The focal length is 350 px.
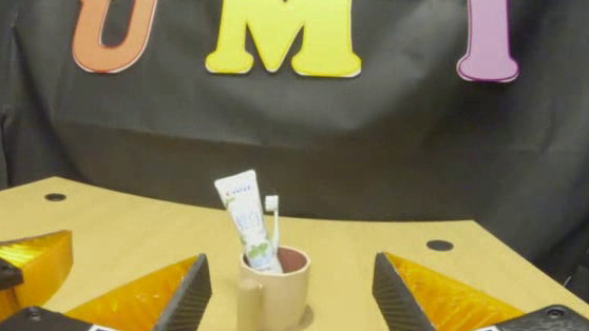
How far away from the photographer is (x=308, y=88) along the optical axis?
713 millimetres

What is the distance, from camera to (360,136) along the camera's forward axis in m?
0.70

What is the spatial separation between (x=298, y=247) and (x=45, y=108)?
2.800 ft

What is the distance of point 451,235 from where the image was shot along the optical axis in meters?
0.65

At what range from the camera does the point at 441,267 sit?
0.52 meters

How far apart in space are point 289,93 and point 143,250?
0.47 metres

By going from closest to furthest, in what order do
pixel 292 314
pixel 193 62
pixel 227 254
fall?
pixel 292 314 < pixel 227 254 < pixel 193 62

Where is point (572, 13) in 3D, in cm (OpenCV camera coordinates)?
(69.6, -38.4, 53.3)

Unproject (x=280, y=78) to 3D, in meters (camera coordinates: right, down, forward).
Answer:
(-0.032, -0.217, 0.726)

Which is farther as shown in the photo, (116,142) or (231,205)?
(116,142)

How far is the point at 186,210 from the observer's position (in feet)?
2.46

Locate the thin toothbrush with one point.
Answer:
(273, 208)

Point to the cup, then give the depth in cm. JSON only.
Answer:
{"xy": [277, 288], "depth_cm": 34.7}

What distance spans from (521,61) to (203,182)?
804 millimetres

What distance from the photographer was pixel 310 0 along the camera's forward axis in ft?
2.25

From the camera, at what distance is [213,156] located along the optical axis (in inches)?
30.09

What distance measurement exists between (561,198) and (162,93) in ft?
3.38

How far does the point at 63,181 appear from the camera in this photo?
2.655 feet

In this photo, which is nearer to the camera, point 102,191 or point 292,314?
point 292,314
